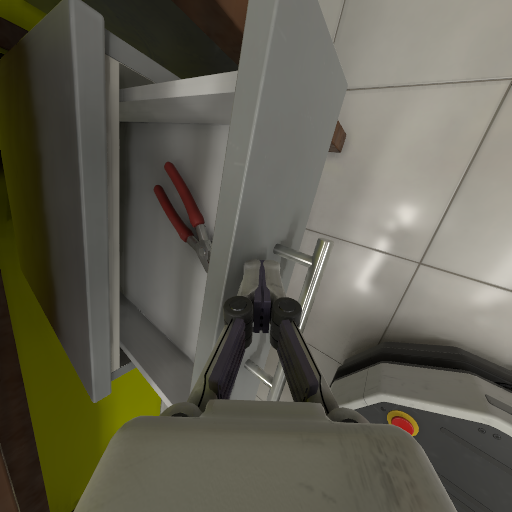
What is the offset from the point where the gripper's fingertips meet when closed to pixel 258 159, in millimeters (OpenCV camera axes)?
(-2, -74, -23)

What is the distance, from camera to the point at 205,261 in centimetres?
24.4

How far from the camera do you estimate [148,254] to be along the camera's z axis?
0.347m

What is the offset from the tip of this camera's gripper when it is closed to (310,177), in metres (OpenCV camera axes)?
(0.044, -0.089, 0.041)

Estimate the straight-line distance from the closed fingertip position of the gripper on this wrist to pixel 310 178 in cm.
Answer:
10.8

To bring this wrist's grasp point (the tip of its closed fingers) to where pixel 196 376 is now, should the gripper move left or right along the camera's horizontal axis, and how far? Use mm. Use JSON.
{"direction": "left", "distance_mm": 52}

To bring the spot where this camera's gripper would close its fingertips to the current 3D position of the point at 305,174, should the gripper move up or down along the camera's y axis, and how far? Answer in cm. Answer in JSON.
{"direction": "up", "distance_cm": 8.8}

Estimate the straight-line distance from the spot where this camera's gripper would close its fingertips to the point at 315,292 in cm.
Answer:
4.6

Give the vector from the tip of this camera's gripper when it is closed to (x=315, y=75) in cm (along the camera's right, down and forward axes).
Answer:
(3.5, -13.6, -0.7)

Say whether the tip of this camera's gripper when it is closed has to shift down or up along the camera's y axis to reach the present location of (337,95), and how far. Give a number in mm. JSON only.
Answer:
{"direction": "up", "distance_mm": 151}

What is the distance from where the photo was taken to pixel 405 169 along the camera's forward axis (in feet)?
1.681

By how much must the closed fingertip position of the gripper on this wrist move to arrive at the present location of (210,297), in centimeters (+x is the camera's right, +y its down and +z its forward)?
(-3.5, 0.9, 0.4)

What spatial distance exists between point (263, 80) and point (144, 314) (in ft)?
1.366

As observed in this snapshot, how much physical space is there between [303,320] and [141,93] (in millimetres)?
260

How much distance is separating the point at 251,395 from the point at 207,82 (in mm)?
339

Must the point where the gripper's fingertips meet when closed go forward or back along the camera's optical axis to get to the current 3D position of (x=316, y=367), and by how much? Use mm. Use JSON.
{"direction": "back", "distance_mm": 62}

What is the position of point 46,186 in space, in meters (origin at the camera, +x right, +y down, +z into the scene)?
(-0.262, -0.087, 0.250)

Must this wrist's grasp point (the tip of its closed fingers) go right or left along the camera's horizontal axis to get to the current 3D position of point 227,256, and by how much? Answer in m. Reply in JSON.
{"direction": "left", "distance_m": 0.021}

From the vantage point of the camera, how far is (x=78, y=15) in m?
0.148

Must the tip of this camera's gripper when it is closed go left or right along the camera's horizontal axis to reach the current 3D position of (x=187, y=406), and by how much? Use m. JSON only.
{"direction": "left", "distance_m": 0.024}
